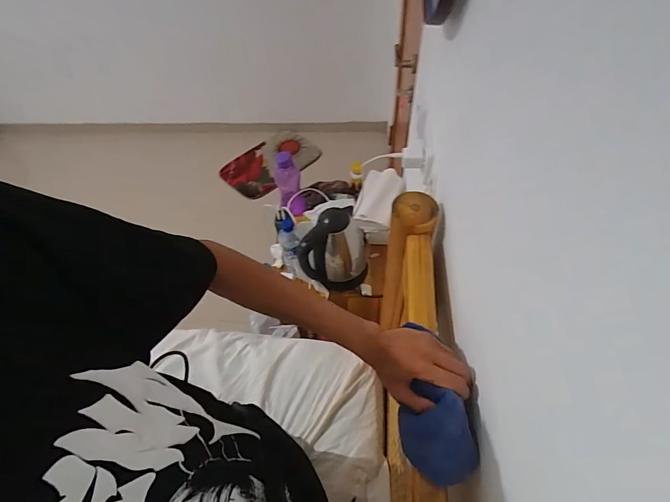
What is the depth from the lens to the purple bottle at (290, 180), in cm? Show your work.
Edge pixels: (283, 151), (294, 216)
Physical size across the line of sight: about 21.2 cm
Apparent size = sqrt((294 - 283)^2 + (216 - 151)^2) = 66 px
Focal length: about 370 px
Depth = focal length * physical size / apparent size = 370 * 21.2 / 66 = 118.8 cm
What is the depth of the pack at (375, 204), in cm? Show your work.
Edge pixels: (390, 168), (365, 232)
Physical size across the line of sight: about 21.2 cm
Apparent size = sqrt((390 - 365)^2 + (232 - 168)^2) = 69 px
Depth = focal length * physical size / apparent size = 370 * 21.2 / 69 = 113.7 cm
